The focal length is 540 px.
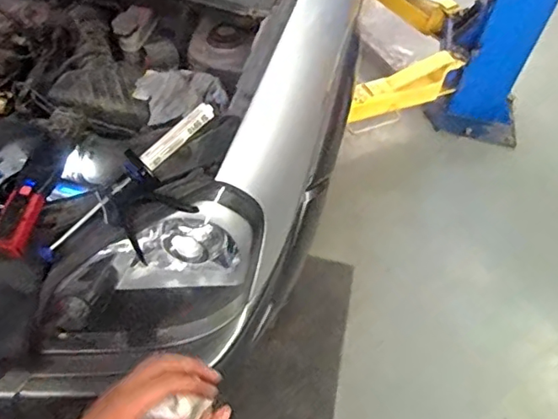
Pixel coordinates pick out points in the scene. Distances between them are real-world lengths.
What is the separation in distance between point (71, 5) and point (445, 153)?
189.0 centimetres

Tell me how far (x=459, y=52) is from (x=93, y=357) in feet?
6.674

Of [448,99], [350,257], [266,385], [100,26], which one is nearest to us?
[100,26]

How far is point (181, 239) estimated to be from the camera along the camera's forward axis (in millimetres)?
920

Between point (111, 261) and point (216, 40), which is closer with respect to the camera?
point (111, 261)

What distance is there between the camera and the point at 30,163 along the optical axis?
2.932 feet

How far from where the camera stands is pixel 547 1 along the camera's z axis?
2140mm

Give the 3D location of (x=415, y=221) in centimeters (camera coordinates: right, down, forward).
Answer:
(57.3, 4.6, 228.7)

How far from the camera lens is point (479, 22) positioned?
231.1 centimetres

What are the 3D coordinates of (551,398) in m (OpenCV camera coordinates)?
(0.953, 0.657, 1.974)

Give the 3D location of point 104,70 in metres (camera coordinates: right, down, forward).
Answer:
(-0.395, -0.314, 1.181)

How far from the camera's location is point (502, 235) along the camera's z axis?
2.354 meters

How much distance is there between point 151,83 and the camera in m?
1.127

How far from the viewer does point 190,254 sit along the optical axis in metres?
0.925

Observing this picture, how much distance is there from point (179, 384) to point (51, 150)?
21.65 inches

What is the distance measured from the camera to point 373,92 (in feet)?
7.299

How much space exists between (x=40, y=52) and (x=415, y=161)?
157.6 cm

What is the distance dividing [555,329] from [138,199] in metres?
1.915

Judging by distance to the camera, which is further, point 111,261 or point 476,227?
point 476,227

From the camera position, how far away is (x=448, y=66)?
226.9cm

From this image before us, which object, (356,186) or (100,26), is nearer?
(100,26)

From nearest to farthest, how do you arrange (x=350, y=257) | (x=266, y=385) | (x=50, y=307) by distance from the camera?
(x=50, y=307) < (x=266, y=385) < (x=350, y=257)

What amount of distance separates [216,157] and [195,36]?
52.0 cm
